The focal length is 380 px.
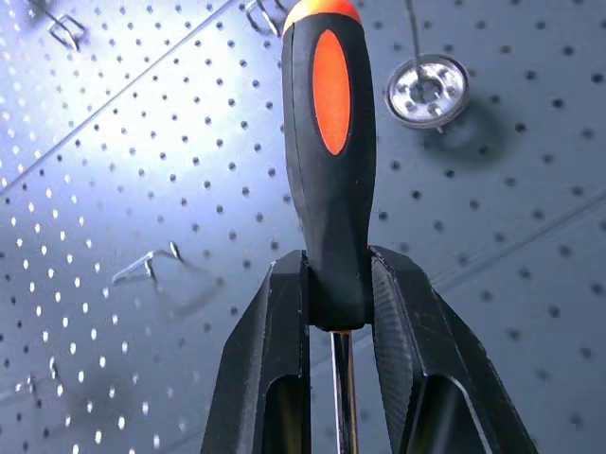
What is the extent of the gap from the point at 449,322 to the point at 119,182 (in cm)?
33.8

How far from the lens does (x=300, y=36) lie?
94 millimetres

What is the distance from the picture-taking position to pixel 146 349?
0.982 ft

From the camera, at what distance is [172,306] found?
300 millimetres

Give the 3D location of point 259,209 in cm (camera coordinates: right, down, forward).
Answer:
(-3.4, -1.5, 29.2)

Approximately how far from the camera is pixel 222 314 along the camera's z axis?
0.936 feet

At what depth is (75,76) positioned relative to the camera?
0.383 metres

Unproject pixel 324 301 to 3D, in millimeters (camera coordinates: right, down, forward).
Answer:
(5, 18, 93)

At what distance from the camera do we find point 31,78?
40.5 centimetres

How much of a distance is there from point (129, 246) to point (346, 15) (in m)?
0.289

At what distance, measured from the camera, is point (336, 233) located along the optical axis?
0.303ft

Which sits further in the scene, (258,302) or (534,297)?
(534,297)

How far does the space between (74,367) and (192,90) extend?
0.263 meters

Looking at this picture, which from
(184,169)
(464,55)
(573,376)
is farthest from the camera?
(184,169)

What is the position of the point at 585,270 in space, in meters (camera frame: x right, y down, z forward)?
(0.167, 0.025, 0.218)

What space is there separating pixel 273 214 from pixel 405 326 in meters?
0.225

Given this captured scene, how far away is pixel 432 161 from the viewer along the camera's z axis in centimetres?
25.7

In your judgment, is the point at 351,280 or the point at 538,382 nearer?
the point at 351,280

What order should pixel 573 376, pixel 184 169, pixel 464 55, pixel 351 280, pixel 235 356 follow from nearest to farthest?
pixel 235 356 → pixel 351 280 → pixel 573 376 → pixel 464 55 → pixel 184 169

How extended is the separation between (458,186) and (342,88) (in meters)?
0.183

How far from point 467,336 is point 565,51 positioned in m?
0.263

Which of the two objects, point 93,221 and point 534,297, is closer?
point 534,297

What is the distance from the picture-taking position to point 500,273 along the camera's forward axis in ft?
0.763
